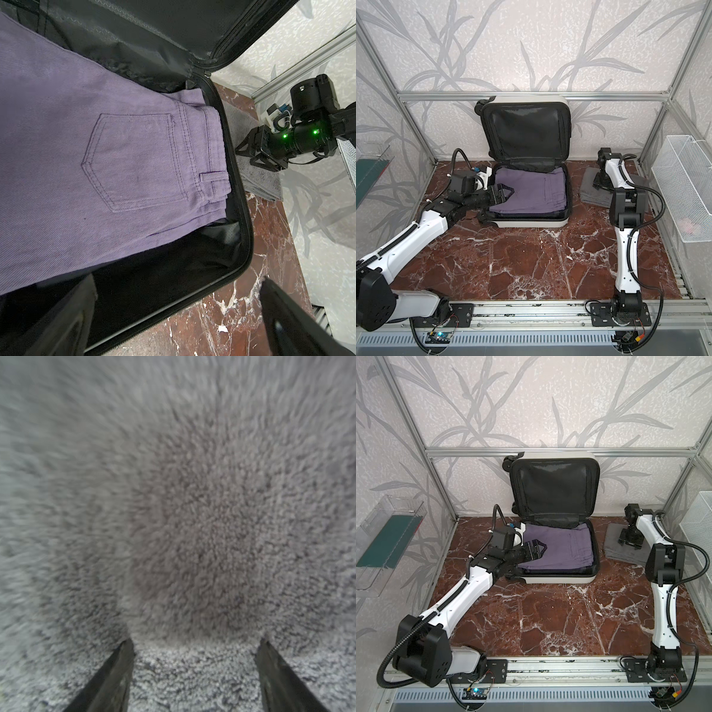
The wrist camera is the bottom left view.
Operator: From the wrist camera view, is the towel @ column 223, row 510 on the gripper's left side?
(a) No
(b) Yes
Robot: a
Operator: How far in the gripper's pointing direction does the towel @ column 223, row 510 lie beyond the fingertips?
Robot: 0.017 metres
